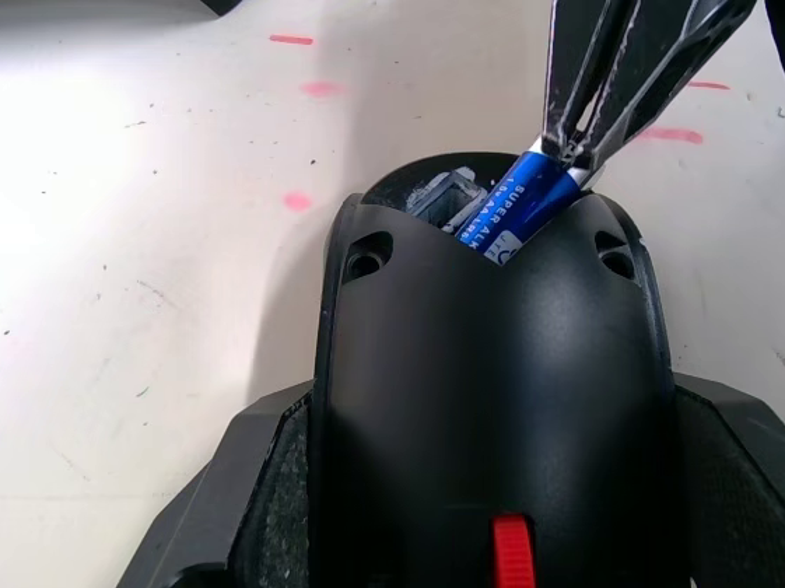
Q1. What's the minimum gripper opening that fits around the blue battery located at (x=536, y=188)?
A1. 1.1 centimetres

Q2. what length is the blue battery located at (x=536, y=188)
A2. 2.1 centimetres

